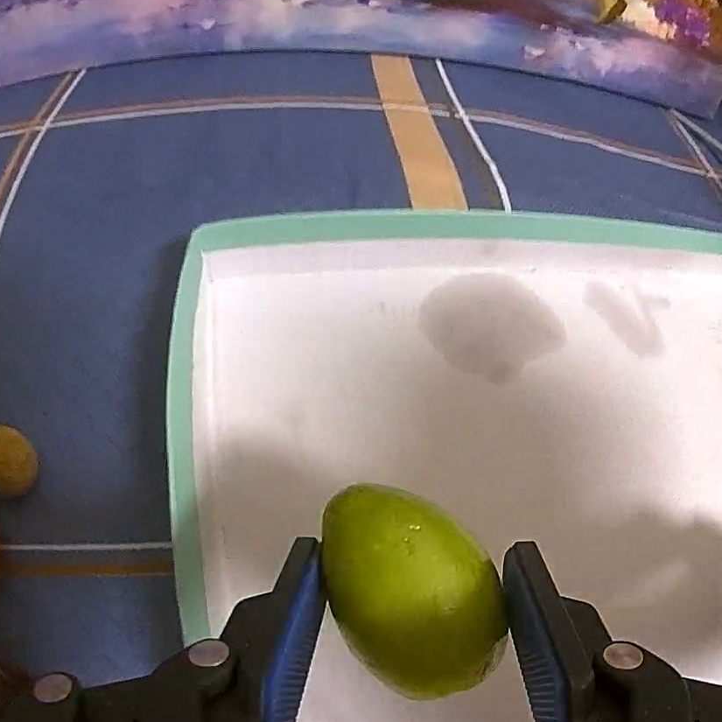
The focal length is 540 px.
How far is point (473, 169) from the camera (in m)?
0.24
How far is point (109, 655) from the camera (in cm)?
13.4
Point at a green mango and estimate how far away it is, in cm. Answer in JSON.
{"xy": [411, 613], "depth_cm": 9.7}
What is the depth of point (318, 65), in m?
0.28
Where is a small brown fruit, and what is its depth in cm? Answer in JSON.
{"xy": [2, 459], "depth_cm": 13.6}
